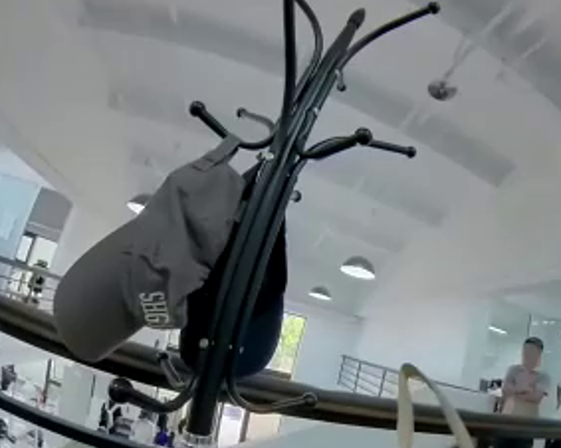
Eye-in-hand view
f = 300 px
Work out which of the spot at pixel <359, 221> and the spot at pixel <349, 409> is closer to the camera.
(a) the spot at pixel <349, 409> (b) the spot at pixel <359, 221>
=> a
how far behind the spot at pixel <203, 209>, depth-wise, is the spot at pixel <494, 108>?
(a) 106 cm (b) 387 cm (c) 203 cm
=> c
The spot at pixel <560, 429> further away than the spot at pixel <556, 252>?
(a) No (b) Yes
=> a
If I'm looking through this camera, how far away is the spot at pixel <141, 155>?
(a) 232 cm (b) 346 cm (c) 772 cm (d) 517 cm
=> d
